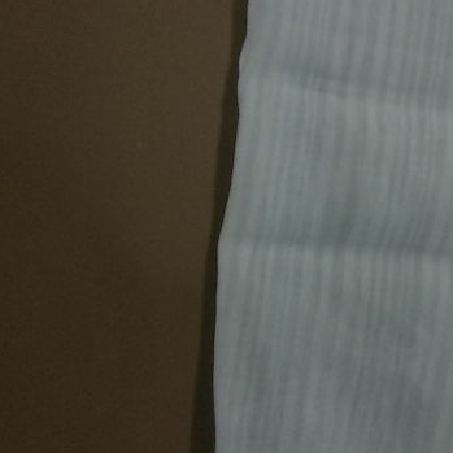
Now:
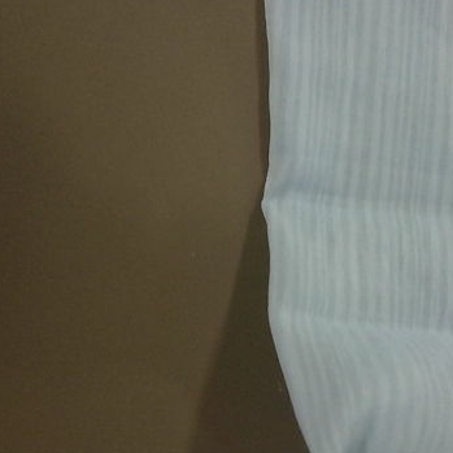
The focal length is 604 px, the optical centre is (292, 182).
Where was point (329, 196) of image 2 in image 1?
[321, 80]
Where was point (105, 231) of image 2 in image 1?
[16, 106]
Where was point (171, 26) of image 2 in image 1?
out of view
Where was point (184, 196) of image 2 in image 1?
[128, 66]
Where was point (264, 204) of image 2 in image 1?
[239, 84]
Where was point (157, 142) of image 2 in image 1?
out of view
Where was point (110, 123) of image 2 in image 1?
out of view
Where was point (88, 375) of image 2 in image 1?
out of view
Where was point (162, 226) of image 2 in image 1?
[96, 104]
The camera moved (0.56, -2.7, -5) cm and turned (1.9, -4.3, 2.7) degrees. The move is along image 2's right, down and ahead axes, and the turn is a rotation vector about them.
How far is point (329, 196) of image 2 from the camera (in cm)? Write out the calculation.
Same point in image 1: (321, 80)
Lens distortion: small
With the camera's turn undone = (321, 80) rotated by (-1.9, 4.3, -2.7) degrees = (362, 98)
Parallax in y = 98 − 196 = -98 px
Pixels from centre = 98 − 182 = -84 px
Depth = (focal length × move down − pixels from centre × move ahead) ÷ parallax = (604 × (-2.7) − (-84) × (-5)) ÷ (-98) = (-1630.8 − 420) ÷ (-98) = -2050.8 ÷ (-98) = 20.9 cm
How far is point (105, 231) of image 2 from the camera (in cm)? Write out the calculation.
Same point in image 1: (16, 106)
Lens distortion: small
With the camera's turn undone = (16, 106) rotated by (-1.9, 4.3, -2.7) degrees = (67, 140)
Parallax in y = 140 − 231 = -91 px
Pixels from centre = 140 − 182 = -42 px
Depth = (focal length × move down − pixels from centre × move ahead) ÷ parallax = (604 × (-2.7) − (-42) × (-5)) ÷ (-91) = (-1630.8 − 210) ÷ (-91) = -1840.8 ÷ (-91) = 20.2 cm
